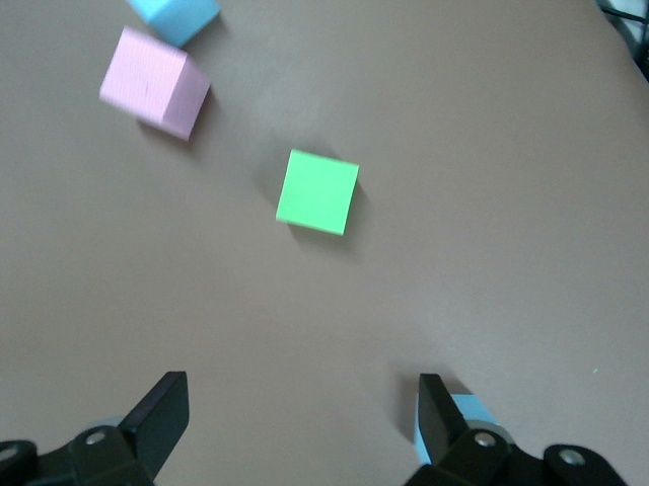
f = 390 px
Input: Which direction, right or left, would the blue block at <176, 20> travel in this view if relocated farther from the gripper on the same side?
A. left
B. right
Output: A
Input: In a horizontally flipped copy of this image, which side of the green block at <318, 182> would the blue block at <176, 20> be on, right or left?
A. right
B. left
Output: A
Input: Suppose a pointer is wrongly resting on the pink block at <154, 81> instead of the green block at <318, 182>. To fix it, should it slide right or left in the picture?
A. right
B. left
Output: A
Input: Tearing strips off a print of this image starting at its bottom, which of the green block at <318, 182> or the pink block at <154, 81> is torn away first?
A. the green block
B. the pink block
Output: A
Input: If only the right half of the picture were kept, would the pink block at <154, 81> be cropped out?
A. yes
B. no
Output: A
